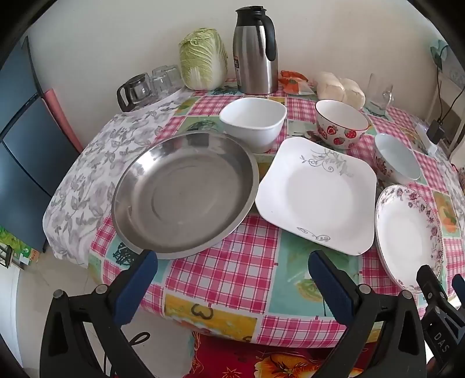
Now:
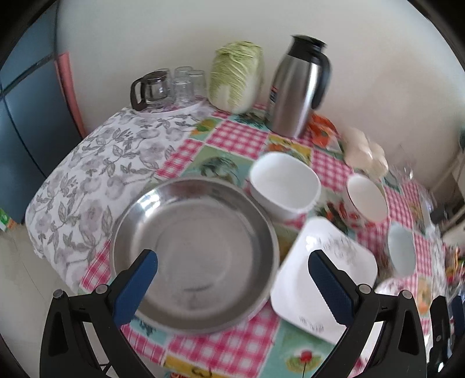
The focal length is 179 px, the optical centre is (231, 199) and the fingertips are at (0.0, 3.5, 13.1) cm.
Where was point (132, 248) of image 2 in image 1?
[132, 205]
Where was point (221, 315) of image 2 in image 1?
[213, 235]
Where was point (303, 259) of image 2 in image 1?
[287, 172]
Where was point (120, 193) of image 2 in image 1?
[121, 169]
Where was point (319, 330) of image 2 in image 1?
[325, 239]
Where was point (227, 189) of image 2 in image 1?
[205, 135]
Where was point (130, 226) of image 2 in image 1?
[129, 188]
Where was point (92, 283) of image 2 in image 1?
[99, 244]
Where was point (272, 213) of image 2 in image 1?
[247, 141]
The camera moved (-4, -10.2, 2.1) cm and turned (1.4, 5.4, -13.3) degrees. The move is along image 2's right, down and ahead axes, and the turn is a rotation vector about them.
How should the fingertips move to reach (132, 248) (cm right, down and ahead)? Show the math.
In image 1: (132, 205)
Lens distortion: too large to triangulate
Estimated depth: about 23.1 cm
Right of the camera: about -14.9 cm
Down from the camera: about 7.3 cm
From the fingertips = (right, down, depth) - fingertips = (-14.9, 7.3, 23.1) - (0.0, 3.5, 13.1) = (-14.9, 3.8, 10.0) cm
Is that point where the fingertips would close? no
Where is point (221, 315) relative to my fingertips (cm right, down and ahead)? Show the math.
In image 1: (213, 235)
Lens distortion: too large to triangulate
Estimated depth: about 18.7 cm
Right of the camera: about -1.3 cm
Down from the camera: about 14.3 cm
From the fingertips = (right, down, depth) - fingertips = (-1.3, 14.3, 18.7) - (0.0, 3.5, 13.1) = (-1.3, 10.8, 5.6) cm
Is that point where the fingertips would close? no
